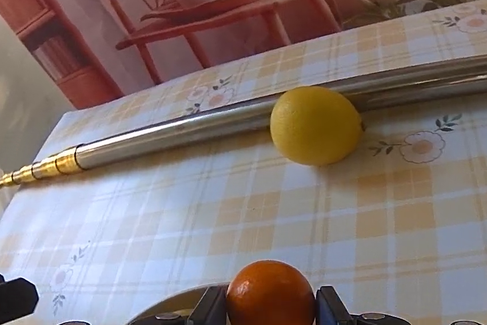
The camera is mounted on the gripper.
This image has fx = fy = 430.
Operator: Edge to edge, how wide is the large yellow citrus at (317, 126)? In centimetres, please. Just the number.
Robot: 6.1
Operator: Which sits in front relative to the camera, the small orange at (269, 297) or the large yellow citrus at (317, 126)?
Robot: small orange
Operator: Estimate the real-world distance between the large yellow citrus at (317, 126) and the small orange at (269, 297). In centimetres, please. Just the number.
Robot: 16.3
